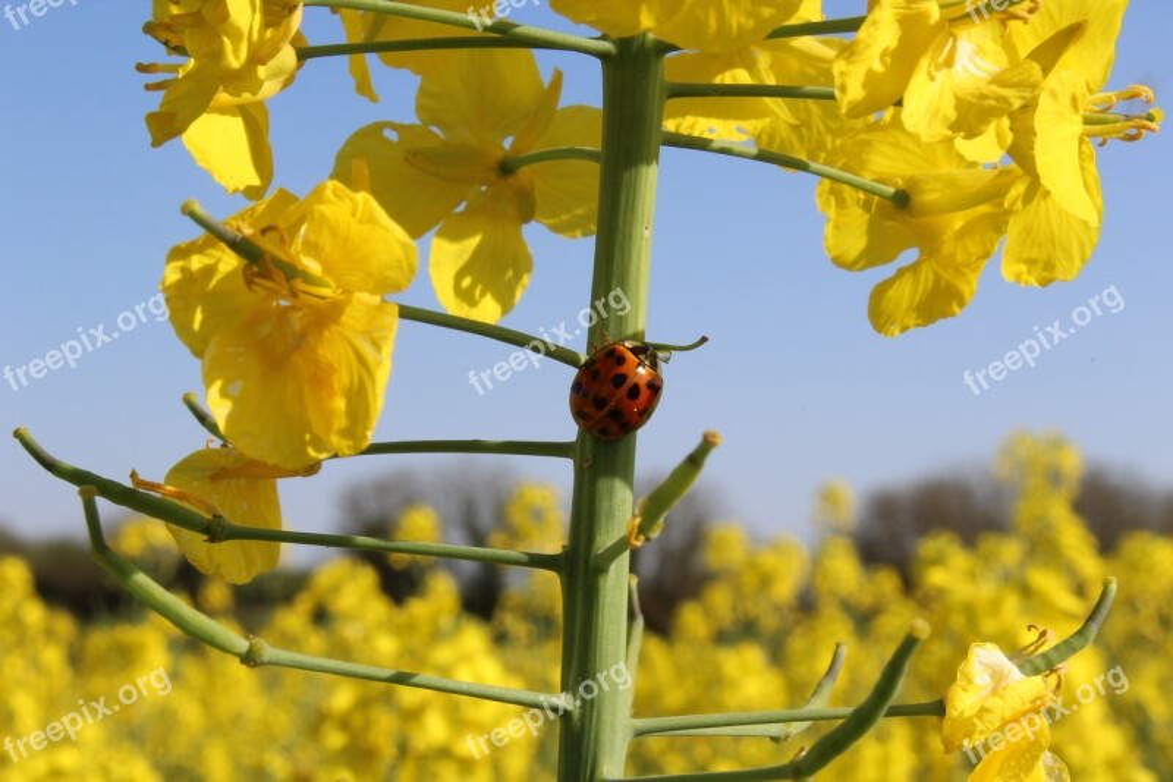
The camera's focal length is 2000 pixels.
How much distance lies between the flower stem seen at 255,533 and the yellow flower seen at 295,323, point to point (centimetres)? about 1.9 centimetres
Let me know the depth of the yellow petal seen at 302,379. Answer in centimetres. about 12.9 centimetres
Depth to the thick green stalk seen at 612,458, please. Answer in centimetres. about 13.8 centimetres
What depth does the camera see the flower stem seen at 255,533 at (centimetres)? about 14.2 centimetres
between pixel 406,163 and the yellow flower seen at 295,323 which is further from camera pixel 406,163
Does pixel 315,236 lie farther from the camera than pixel 961,266? no
Depth to the ladybug red shell seen at 616,389, please. Answer in centimetres. about 13.3 centimetres
